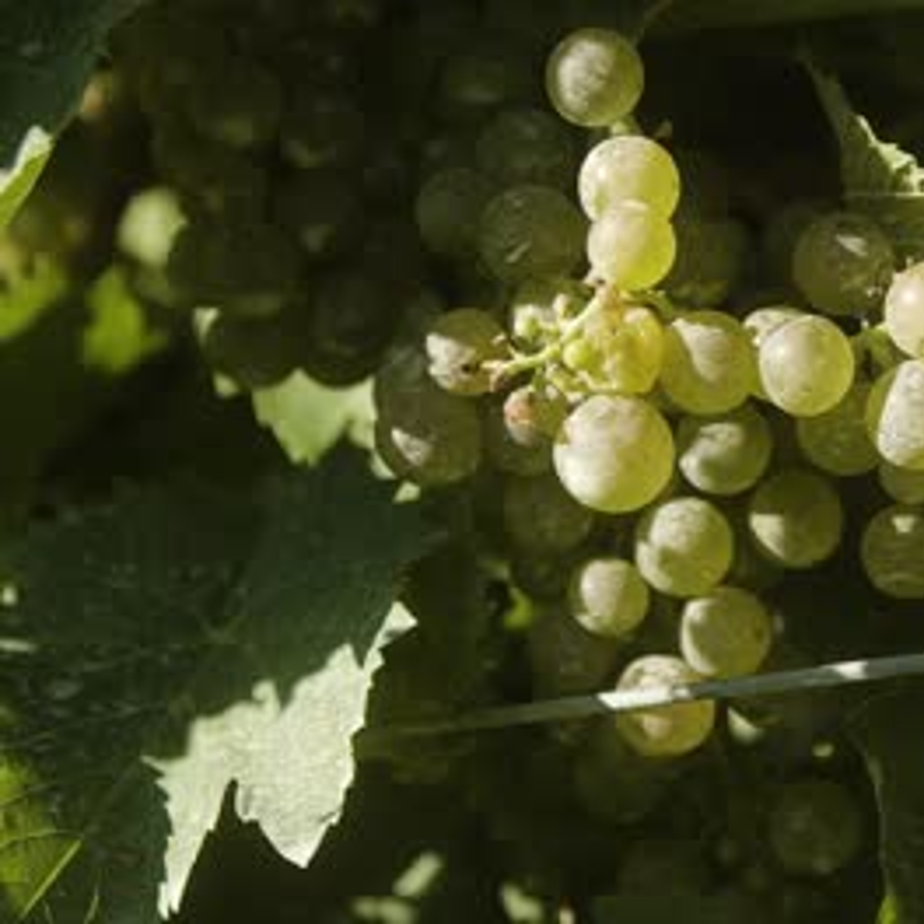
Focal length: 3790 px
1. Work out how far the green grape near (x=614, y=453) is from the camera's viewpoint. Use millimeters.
480 millimetres
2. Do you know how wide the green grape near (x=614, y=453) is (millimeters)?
15 millimetres
